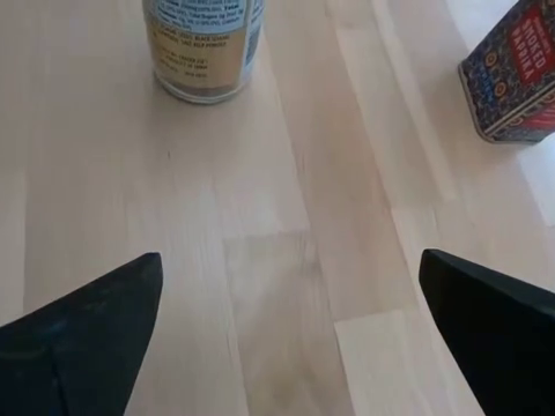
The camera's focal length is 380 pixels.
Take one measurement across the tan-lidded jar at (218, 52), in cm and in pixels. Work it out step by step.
Real span ≈ 5.3 cm
Edges: (150, 52), (256, 52)
Apparent span = 256 − 150 = 106 px
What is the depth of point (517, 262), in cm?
20.8
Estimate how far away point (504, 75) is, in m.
0.217
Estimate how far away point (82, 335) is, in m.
0.067
